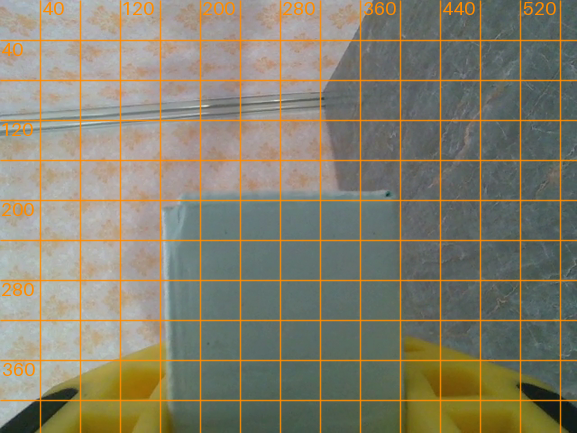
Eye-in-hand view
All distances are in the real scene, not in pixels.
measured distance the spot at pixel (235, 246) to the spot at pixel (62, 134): 88.6 centimeters
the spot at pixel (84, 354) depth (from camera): 72.5 centimeters
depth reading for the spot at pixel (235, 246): 6.1 centimeters
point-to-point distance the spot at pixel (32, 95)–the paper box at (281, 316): 84.3 centimeters
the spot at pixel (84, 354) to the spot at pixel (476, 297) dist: 74.6 centimeters
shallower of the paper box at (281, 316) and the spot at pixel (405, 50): the paper box at (281, 316)
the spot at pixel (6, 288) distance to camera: 71.9 centimeters
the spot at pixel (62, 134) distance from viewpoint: 77.1 centimeters
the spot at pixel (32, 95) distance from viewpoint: 68.5 centimeters
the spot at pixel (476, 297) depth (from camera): 41.1 centimeters
